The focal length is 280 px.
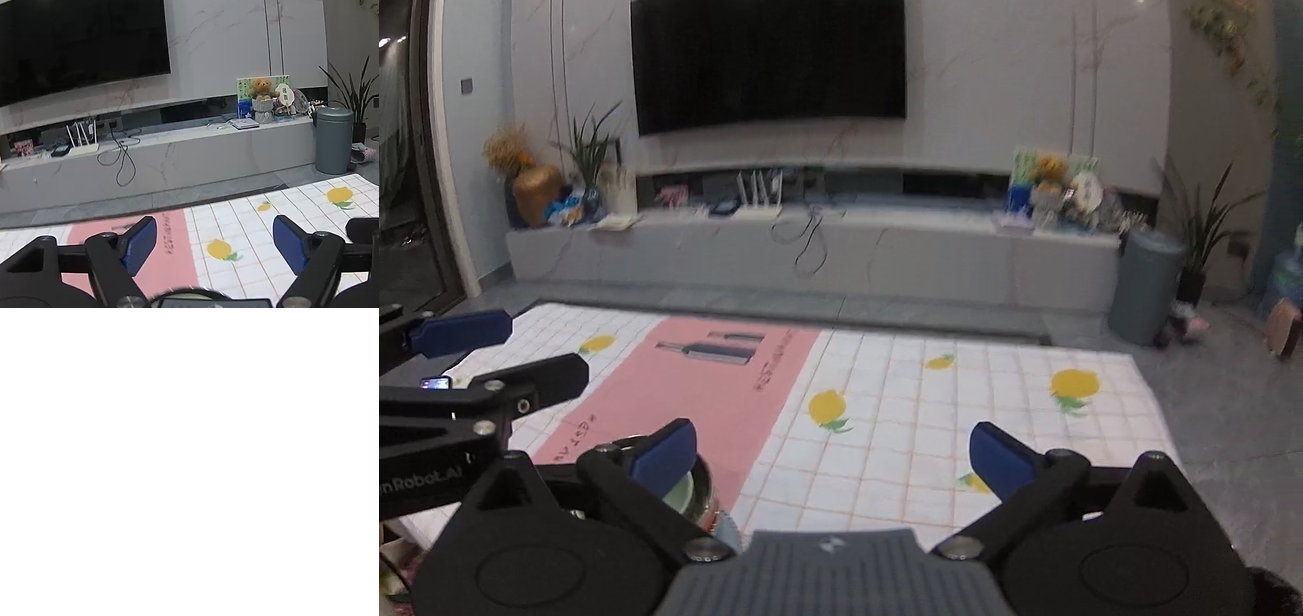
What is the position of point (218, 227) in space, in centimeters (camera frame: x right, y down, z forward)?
(6.3, 16.4, 61.5)

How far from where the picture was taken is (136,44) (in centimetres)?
161.2

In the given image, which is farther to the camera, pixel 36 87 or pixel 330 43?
pixel 330 43

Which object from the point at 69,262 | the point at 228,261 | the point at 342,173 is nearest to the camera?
the point at 69,262

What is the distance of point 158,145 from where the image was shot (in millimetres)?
1657

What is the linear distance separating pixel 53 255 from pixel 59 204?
1.79 metres

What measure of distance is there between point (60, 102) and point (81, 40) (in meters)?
0.44

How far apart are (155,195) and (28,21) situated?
1397 mm

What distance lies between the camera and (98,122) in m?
1.80

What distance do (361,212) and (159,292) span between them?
1.588 ft

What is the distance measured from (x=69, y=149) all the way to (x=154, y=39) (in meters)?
0.88

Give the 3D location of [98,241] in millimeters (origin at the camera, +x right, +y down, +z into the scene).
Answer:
(-33, 31, 95)

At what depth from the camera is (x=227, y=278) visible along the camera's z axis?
46.1cm

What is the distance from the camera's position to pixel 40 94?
1616 mm

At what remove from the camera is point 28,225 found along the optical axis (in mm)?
1490

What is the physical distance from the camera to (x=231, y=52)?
1796 millimetres

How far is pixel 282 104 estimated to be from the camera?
1833 millimetres

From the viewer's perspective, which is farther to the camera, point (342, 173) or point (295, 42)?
point (295, 42)

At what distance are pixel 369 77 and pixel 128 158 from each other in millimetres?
1912

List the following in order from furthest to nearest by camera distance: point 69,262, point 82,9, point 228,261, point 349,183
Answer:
point 82,9, point 349,183, point 228,261, point 69,262

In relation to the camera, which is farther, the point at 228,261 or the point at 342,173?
the point at 342,173

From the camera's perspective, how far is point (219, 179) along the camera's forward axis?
5.818 ft

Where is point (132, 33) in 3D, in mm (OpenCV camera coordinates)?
(-357, -724, 1588)
